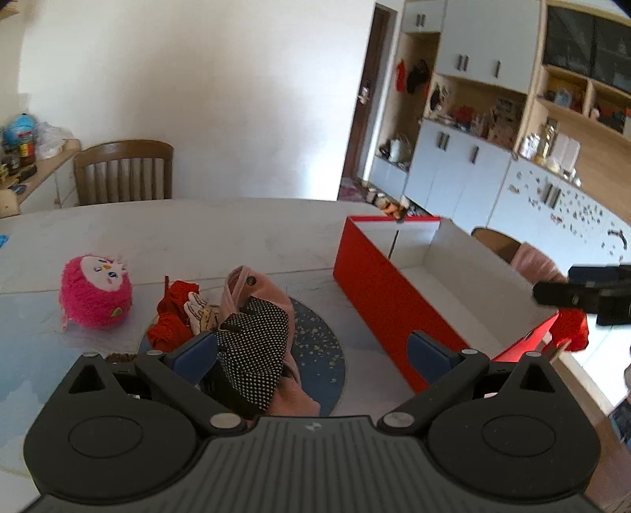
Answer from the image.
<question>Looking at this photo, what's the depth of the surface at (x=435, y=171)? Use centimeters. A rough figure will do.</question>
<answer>228</answer>
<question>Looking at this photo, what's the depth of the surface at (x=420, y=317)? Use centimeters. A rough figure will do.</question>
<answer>30</answer>
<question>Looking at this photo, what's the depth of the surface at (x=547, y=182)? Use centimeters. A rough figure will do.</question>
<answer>138</answer>
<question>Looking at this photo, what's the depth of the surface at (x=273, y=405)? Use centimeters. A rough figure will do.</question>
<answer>21</answer>
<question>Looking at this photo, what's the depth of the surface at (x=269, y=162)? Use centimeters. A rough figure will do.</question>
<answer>132</answer>
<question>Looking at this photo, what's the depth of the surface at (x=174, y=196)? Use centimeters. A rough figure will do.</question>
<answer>123</answer>
